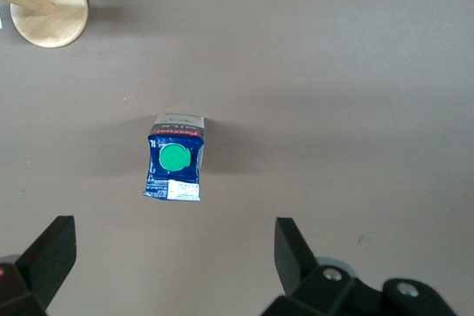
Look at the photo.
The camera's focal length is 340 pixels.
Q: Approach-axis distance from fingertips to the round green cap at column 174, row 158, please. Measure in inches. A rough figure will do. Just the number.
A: 9
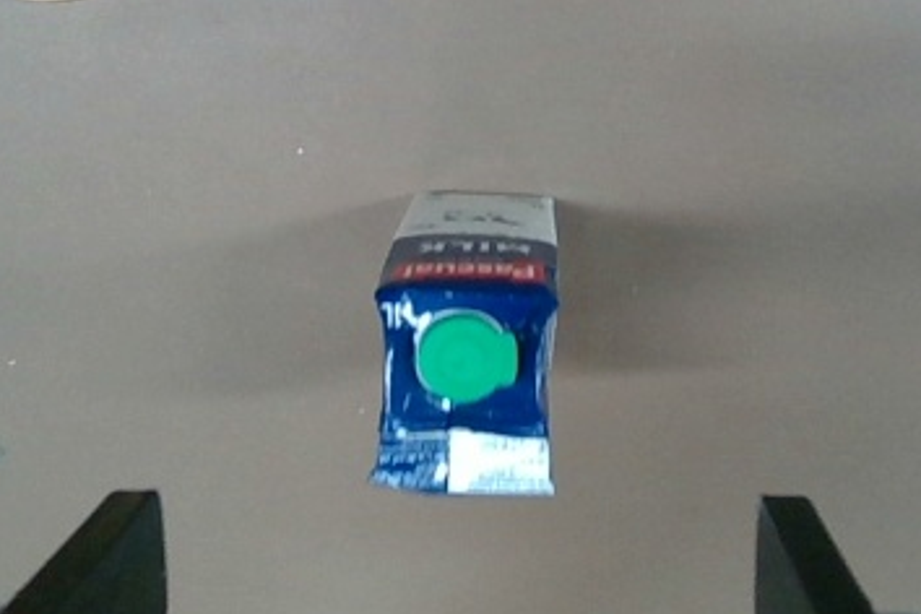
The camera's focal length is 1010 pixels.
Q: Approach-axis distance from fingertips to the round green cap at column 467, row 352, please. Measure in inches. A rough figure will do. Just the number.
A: 8
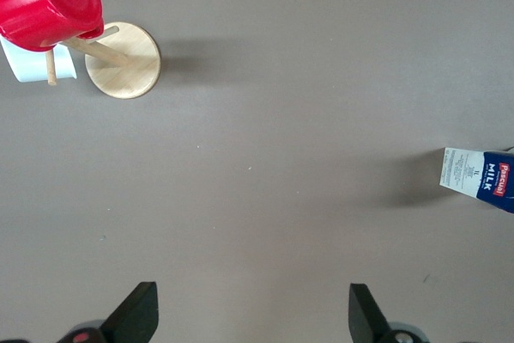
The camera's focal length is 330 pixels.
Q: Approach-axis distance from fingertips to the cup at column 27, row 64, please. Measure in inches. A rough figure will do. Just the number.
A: 10
